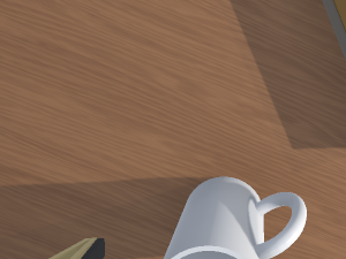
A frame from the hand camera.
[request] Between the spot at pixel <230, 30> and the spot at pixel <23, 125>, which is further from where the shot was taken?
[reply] The spot at pixel <23, 125>
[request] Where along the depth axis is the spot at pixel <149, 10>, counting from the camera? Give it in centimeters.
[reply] 31.5 cm
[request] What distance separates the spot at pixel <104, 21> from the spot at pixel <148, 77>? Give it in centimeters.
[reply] 5.5 cm
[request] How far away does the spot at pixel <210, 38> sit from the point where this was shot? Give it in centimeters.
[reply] 31.0 cm
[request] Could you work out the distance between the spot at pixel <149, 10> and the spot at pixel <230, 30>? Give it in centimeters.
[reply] 6.5 cm
